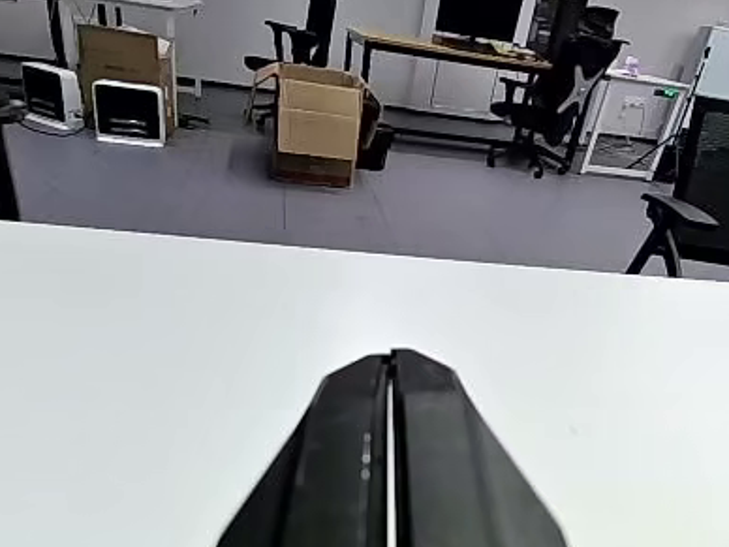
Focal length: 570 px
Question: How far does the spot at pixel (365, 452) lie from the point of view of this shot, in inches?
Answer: 2.7 inches

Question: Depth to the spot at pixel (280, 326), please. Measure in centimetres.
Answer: 39.7 centimetres

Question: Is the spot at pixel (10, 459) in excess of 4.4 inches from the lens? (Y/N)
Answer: Y

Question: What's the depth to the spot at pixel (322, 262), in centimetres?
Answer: 50.3 centimetres

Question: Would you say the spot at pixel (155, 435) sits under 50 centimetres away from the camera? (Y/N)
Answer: Y

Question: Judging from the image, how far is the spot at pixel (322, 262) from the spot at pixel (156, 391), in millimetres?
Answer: 210 millimetres

